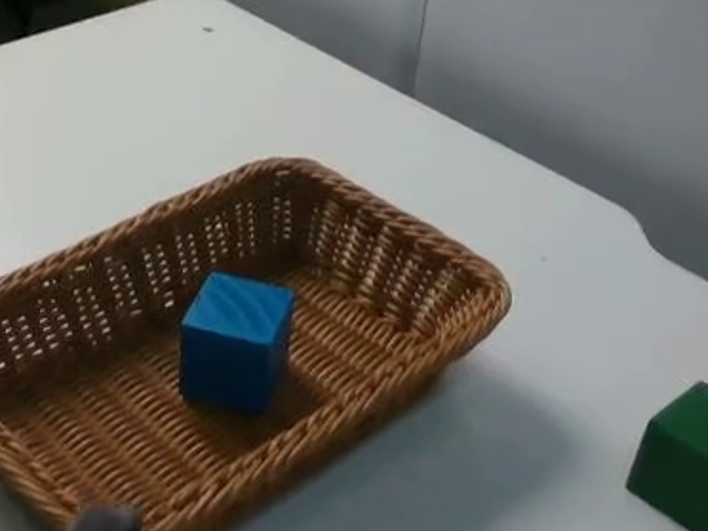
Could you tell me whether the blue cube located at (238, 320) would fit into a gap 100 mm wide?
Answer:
yes
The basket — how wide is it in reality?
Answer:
179 mm wide.
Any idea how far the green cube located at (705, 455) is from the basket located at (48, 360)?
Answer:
Straight line: 341 mm.
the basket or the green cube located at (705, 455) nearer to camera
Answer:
The green cube is closest.
